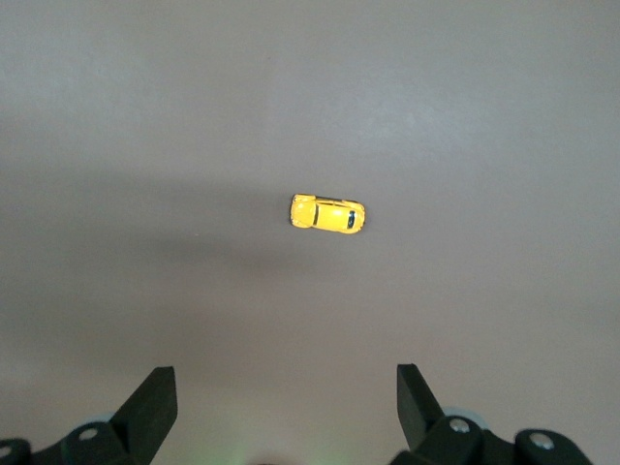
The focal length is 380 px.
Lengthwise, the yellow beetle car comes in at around 10 cm.
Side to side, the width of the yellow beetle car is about 5 cm.
